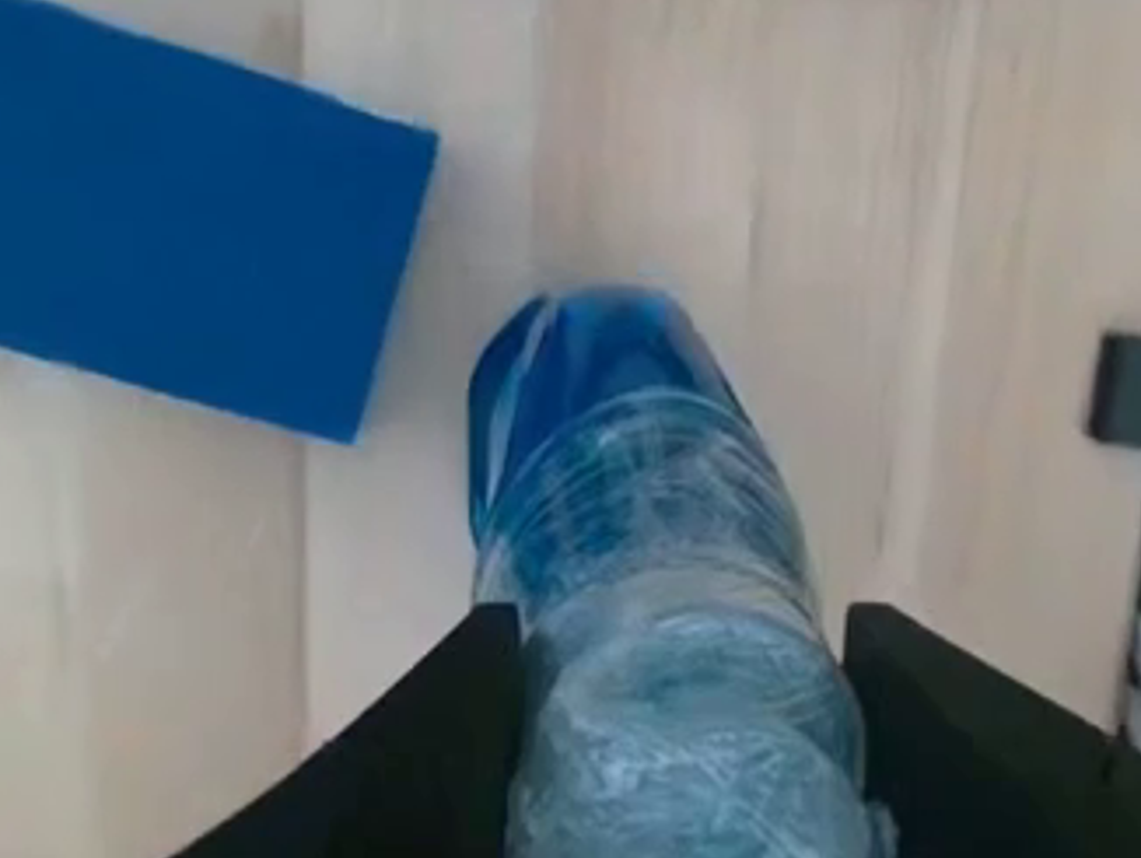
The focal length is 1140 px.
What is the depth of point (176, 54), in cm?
20.7
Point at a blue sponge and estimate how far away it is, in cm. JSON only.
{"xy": [120, 190], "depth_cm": 21.0}
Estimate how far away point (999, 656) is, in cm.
27.5
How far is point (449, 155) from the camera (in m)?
0.229
